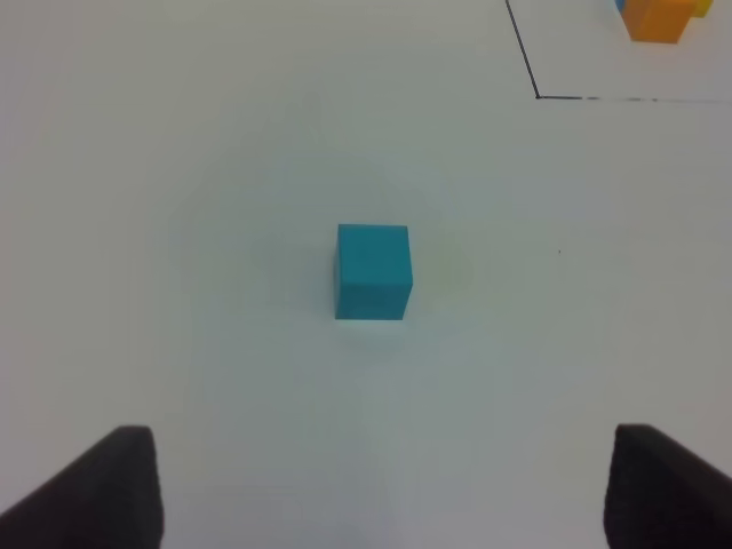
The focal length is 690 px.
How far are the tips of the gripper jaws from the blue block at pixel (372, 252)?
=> 0.256 meters.
